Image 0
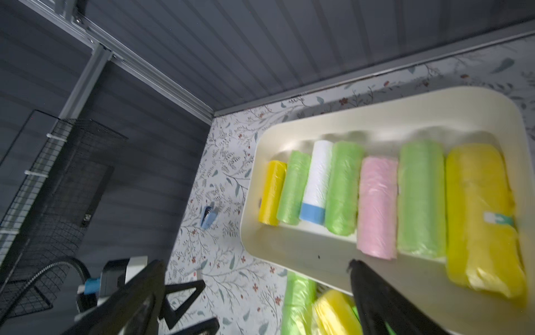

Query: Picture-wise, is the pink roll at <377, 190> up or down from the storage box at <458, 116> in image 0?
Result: Down
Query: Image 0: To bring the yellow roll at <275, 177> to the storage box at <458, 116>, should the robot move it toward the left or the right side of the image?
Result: Right
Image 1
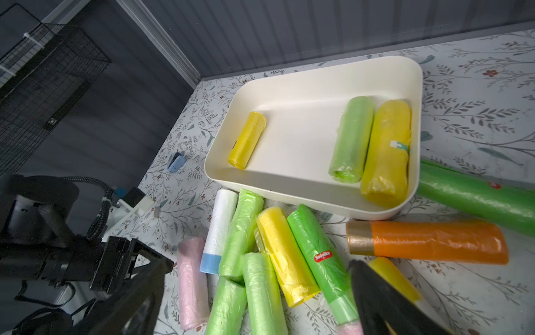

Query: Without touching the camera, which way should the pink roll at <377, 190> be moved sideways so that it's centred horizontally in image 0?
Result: Left
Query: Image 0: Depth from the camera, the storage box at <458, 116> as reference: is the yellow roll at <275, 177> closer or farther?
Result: Farther
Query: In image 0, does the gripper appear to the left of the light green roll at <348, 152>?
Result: Yes
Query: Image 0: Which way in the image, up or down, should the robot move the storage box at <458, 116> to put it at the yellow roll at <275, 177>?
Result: Down
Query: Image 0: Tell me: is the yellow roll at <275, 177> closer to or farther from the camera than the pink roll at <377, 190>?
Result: Farther
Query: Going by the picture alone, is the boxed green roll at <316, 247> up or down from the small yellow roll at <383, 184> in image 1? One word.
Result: Down
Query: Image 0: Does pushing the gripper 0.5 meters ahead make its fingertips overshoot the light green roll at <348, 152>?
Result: Yes
